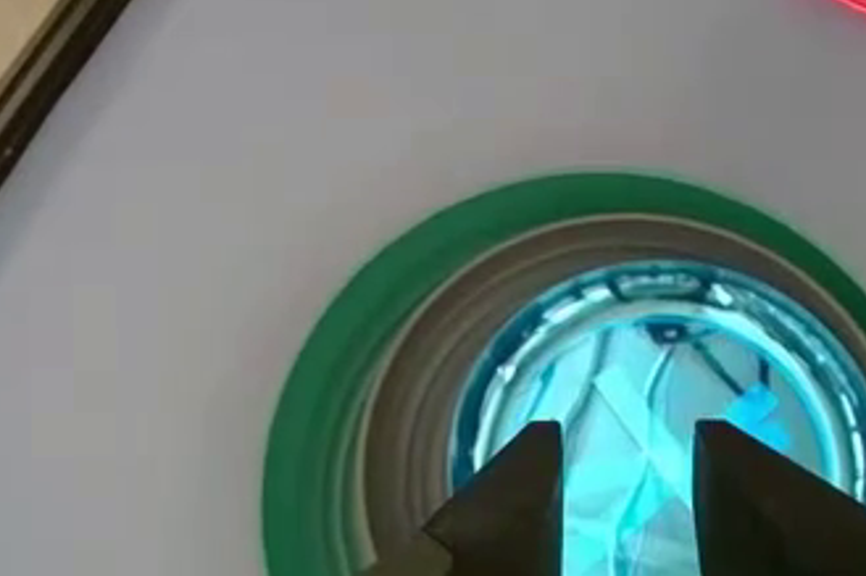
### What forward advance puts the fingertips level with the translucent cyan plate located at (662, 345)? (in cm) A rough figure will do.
21 centimeters forward.

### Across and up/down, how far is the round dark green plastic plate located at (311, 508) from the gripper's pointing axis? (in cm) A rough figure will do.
Shift 10 centimeters left and 12 centimeters down.

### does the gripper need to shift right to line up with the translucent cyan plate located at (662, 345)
yes

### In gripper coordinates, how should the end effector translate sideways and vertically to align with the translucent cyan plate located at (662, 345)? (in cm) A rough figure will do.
Move 3 centimeters right and 7 centimeters down.

